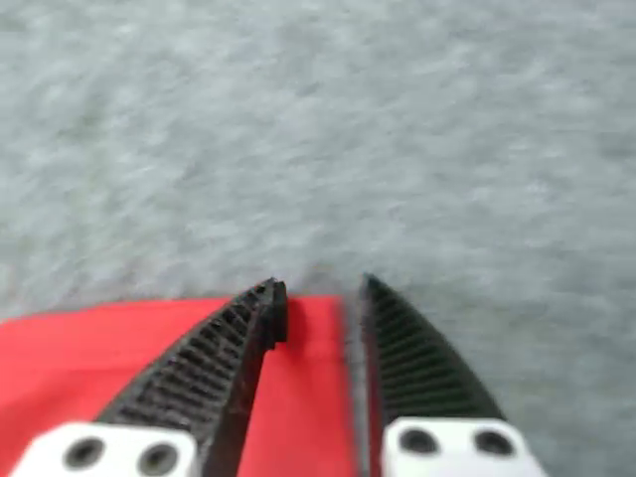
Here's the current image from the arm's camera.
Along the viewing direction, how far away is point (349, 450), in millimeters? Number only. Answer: 139
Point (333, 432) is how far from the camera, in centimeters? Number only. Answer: 14.1
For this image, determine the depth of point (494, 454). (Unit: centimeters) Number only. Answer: 7.7
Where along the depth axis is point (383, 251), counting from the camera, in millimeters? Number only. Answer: 142
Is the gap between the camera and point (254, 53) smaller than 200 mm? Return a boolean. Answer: true
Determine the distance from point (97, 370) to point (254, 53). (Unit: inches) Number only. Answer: 4.7
